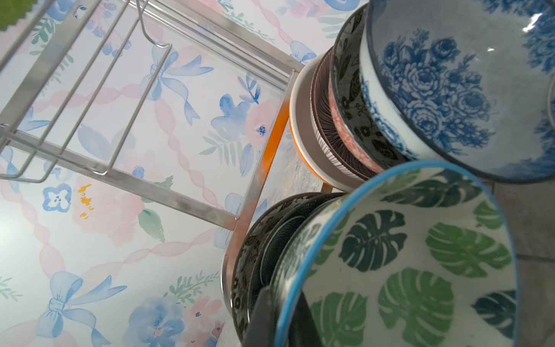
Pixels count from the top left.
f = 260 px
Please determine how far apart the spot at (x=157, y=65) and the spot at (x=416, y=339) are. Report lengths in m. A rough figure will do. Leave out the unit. 0.70
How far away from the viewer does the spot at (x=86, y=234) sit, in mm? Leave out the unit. 615
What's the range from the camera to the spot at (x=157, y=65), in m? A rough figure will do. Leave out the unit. 0.63
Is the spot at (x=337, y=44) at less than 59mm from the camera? no
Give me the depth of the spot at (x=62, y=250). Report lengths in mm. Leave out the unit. 602
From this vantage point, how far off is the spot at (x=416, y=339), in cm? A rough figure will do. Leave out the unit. 13
